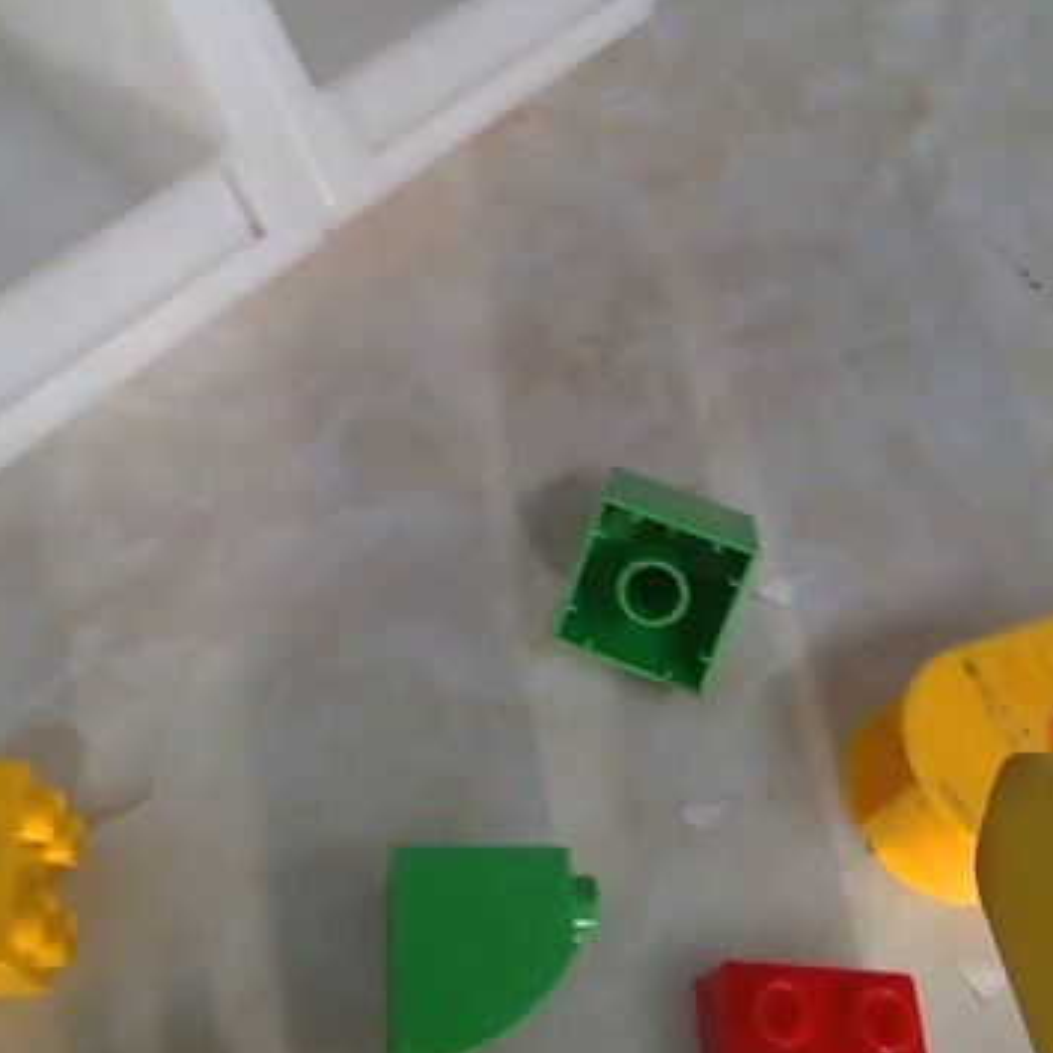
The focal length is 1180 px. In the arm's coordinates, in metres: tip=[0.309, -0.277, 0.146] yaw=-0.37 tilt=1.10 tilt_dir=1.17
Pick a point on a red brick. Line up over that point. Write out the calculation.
Red brick: at (813, 1036)
Going straight down, the gripper lands at: (352, 1041)
Offset right in the image ~ 0.071 m
Offset up in the image ~ -0.001 m
Image right, in the arm's axes = (cos(yaw), sin(yaw)) = (cos(-0.37), sin(-0.37)) = (0.932, -0.362)
Image up, in the arm's axes = (-sin(yaw), cos(yaw)) = (0.362, 0.932)
Move = offset right * image right + offset up * image up = 0.071 * (0.932, -0.362) + (-0.001) * (0.362, 0.932) = (0.066, -0.027) m
Goal = tip + move = (0.309, -0.277) + (0.066, -0.027) = (0.375, -0.304) m
Length of the move = sqrt(0.066**2 + (-0.027)**2) = 0.071 m
Lined up to begin with (within 0.02 m)? 0.071 >= 0.02, so no
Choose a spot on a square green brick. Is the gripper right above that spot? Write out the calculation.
Square green brick: at (655, 584)
Going straight down, the gripper lands at: (352, 1041)
Offset right in the image ~ 0.058 m
Offset up in the image ~ 0.078 m
Image right, in the arm's axes = (cos(yaw), sin(yaw)) = (cos(-0.37), sin(-0.37)) = (0.932, -0.362)
Image up, in the arm's axes = (-sin(yaw), cos(yaw)) = (0.362, 0.932)
Move = offset right * image right + offset up * image up = 0.058 * (0.932, -0.362) + 0.078 * (0.362, 0.932) = (0.082, 0.052) m
Goal = tip + move = (0.309, -0.277) + (0.082, 0.052) = (0.391, -0.225) m
Length of the move = sqrt(0.082**2 + 0.052**2) = 0.097 m
Lined up (within 0.02 m)? 0.097 >= 0.02, so no
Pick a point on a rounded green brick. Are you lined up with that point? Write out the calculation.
Rounded green brick: at (477, 947)
Going straight down, the gripper lands at: (352, 1041)
Offset right in the image ~ 0.019 m
Offset up in the image ~ 0.009 m
Image right, in the arm's axes = (cos(yaw), sin(yaw)) = (cos(-0.37), sin(-0.37)) = (0.932, -0.362)
Image up, in the arm's axes = (-sin(yaw), cos(yaw)) = (0.362, 0.932)
Move = offset right * image right + offset up * image up = 0.019 * (0.932, -0.362) + 0.009 * (0.362, 0.932) = (0.021, 0.002) m
Goal = tip + move = (0.309, -0.277) + (0.021, 0.002) = (0.330, -0.275) m
Length of the move = sqrt(0.021**2 + 0.002**2) = 0.021 m
Lined up (within 0.02 m)? 0.021 >= 0.02, so no
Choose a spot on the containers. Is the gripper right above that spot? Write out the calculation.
Containers: at (206, 165)
Going straight down, the gripper lands at: (352, 1041)
Offset right in the image ~ -0.036 m
Offset up in the image ~ 0.160 m
Image right, in the arm's axes = (cos(yaw), sin(yaw)) = (cos(-0.37), sin(-0.37)) = (0.932, -0.362)
Image up, in the arm's axes = (-sin(yaw), cos(yaw)) = (0.362, 0.932)
Move = offset right * image right + offset up * image up = -0.036 * (0.932, -0.362) + 0.160 * (0.362, 0.932) = (0.024, 0.162) m
Goal = tip + move = (0.309, -0.277) + (0.024, 0.162) = (0.333, -0.115) m
Length of the move = sqrt(0.024**2 + 0.162**2) = 0.164 m
Lined up (within 0.02 m)? 0.164 >= 0.02, so no
